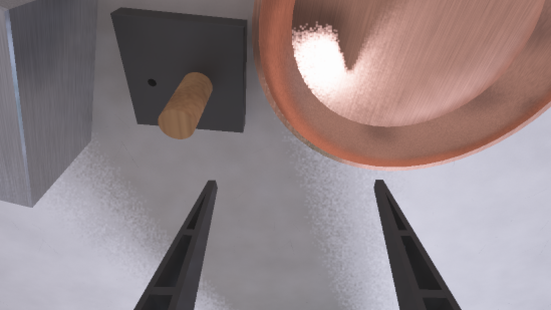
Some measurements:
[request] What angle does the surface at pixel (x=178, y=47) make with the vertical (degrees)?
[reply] 90
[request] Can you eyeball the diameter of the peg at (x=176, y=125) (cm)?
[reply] 1.5
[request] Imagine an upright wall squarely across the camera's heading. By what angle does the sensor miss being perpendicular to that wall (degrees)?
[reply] 41
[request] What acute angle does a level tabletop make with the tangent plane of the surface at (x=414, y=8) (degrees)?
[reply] 0
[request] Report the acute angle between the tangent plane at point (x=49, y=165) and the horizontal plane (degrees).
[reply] 90
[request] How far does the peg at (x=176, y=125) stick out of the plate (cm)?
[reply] 3.5
